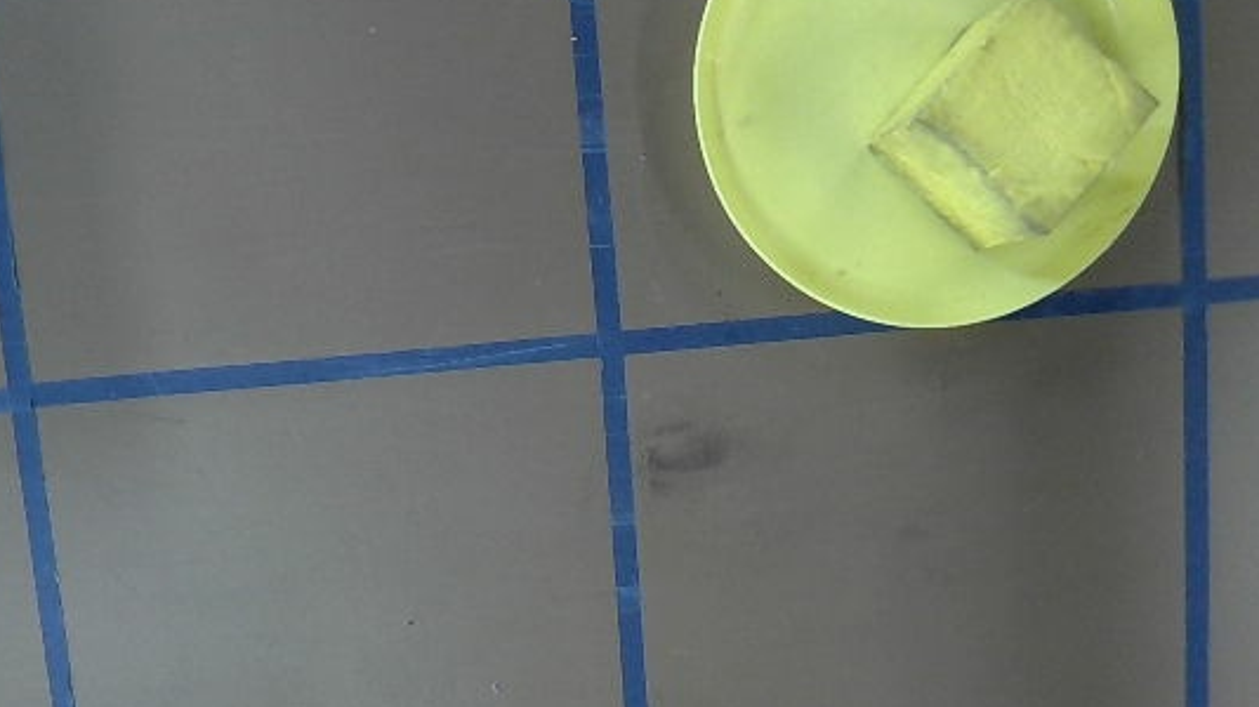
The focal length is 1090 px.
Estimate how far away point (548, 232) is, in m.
0.436
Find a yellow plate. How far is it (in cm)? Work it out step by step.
Pixel: (828, 20)
Endpoints: (699, 127), (1170, 127)
Span in pixels = 1170 - 699 = 471 px
Physical span ≈ 17.8 cm
Distance = focal length · physical span / span in pixels = 1090 · 17.8 / 471 = 41.2 cm
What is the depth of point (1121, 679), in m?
0.459
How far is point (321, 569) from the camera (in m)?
0.454
